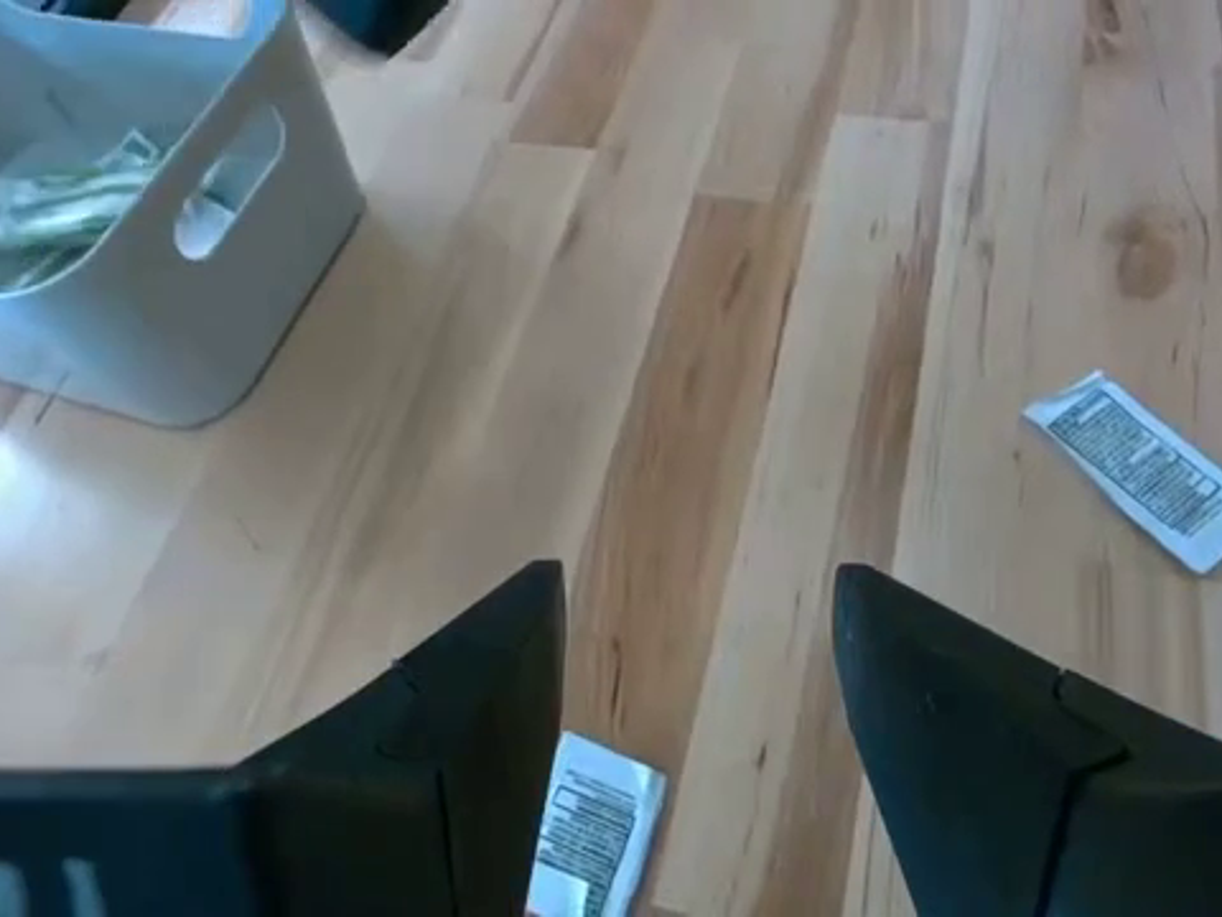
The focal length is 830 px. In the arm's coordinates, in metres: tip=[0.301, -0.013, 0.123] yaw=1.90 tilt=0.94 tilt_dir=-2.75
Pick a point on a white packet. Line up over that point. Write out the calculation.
White packet: at (1149, 469)
Going straight down, the gripper lands at: (720, 801)
Error right in the image ≈ 0.127 m
Error up in the image ≈ 0.084 m
Image right, in the arm's axes = (cos(yaw), sin(yaw)) = (cos(1.90), sin(1.90)) = (-0.323, 0.946)
Image up, in the arm's axes = (-sin(yaw), cos(yaw)) = (-0.946, -0.323)
Move = error right × image right + error up × image up = 0.127 × (-0.323, 0.946) + 0.084 × (-0.946, -0.323) = (-0.120, 0.093) m
New position = tip + move = (0.301, -0.013) + (-0.120, 0.093) = (0.181, 0.080) m
Length of the move = √((-0.120)² + 0.093²) = 0.152 m
Lined up before the move (within 0.02 m)? 0.152 ≥ 0.02, so no
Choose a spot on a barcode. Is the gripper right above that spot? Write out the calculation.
Barcode: at (1098, 429)
Going straight down, the gripper lands at: (720, 801)
Error right in the image ≈ 0.117 m
Error up in the image ≈ 0.098 m
Image right, in the arm's axes = (cos(yaw), sin(yaw)) = (cos(1.90), sin(1.90)) = (-0.323, 0.946)
Image up, in the arm's axes = (-sin(yaw), cos(yaw)) = (-0.946, -0.323)
Move = error right × image right + error up × image up = 0.117 × (-0.323, 0.946) + 0.098 × (-0.946, -0.323) = (-0.130, 0.079) m
New position = tip + move = (0.301, -0.013) + (-0.130, 0.079) = (0.171, 0.066) m
Length of the move = √((-0.130)² + 0.079²) = 0.152 m
Lined up (within 0.02 m)? 0.152 ≥ 0.02, so no
